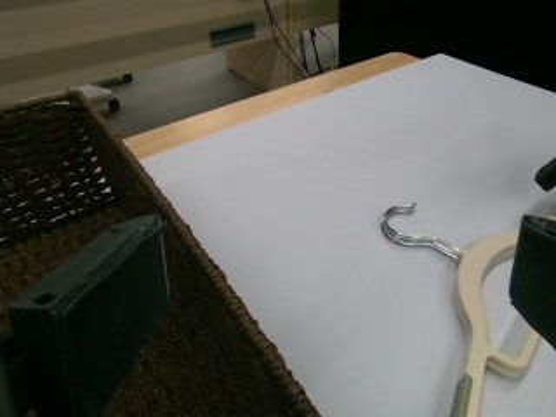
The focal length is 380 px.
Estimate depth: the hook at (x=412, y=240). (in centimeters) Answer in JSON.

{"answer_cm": 33.7}

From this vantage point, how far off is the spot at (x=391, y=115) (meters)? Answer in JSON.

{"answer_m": 0.518}

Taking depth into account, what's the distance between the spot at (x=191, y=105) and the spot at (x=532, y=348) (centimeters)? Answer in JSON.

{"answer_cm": 181.9}

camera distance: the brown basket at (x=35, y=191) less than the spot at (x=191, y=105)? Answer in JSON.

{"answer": true}

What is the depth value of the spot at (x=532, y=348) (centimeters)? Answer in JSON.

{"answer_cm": 25.2}

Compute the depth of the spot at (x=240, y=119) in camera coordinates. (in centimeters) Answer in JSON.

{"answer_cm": 55.9}

